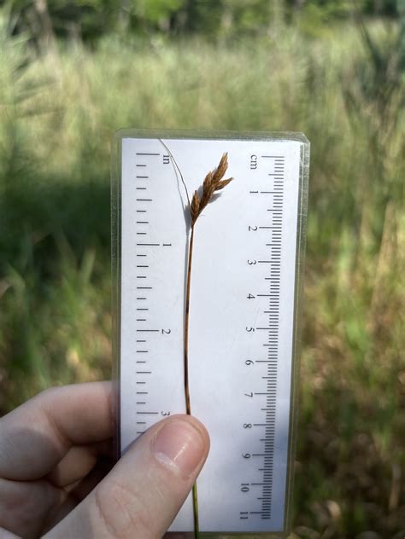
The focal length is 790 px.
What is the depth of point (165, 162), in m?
0.23
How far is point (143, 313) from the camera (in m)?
0.23
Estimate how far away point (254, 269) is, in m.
0.23
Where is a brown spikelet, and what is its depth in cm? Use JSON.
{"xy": [209, 188], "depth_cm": 22.0}
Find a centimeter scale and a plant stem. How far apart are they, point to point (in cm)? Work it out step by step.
Centimeter scale: at (219, 310), depth ≈ 23.3 cm
Plant stem: at (187, 373), depth ≈ 23.4 cm
Offset in the image plane ≈ 2.1 cm
Depth offset = 23.4 − 23.3 = 0.1 cm
Straight-line distance = √(offset in the image plane² + depth offset²) = √(2.1² + 0.1²) = 2.1 cm
